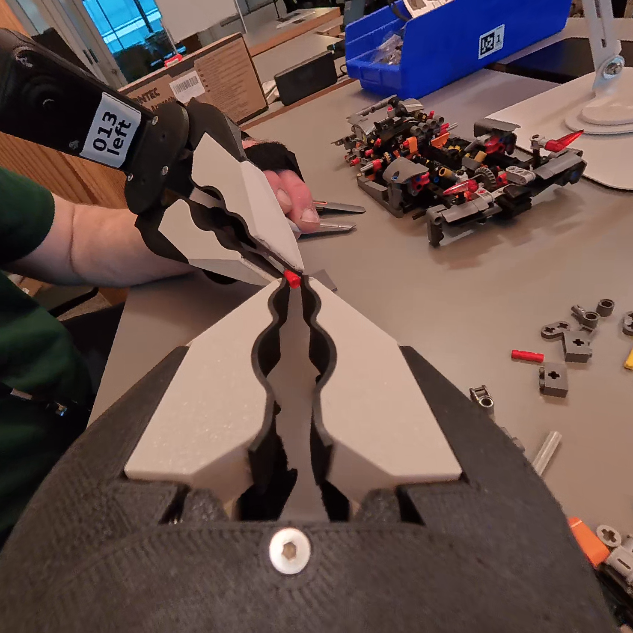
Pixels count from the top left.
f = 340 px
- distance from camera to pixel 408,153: 13.8 inches
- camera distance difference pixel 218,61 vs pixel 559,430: 19.9 inches
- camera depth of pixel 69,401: 11.8 inches
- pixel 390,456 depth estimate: 2.7 inches
